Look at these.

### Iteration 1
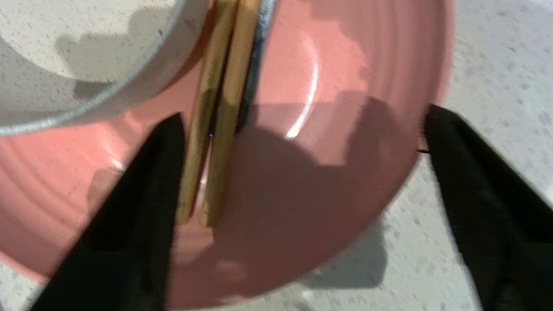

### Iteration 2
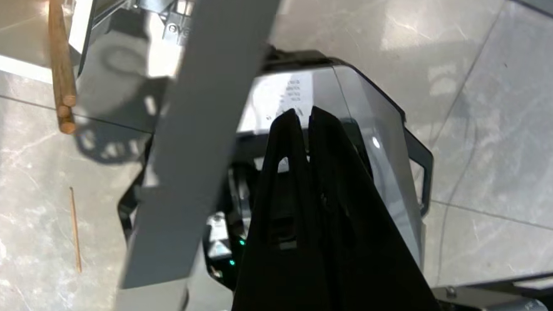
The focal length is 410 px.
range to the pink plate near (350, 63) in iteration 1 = 6 inches
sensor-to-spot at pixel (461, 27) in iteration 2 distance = 38 inches
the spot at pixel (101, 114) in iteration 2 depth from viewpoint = 34 inches
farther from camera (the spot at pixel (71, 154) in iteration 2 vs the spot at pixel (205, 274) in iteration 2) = the spot at pixel (71, 154) in iteration 2
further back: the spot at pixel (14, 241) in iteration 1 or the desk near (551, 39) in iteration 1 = the desk near (551, 39) in iteration 1
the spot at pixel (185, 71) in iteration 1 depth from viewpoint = 7 inches
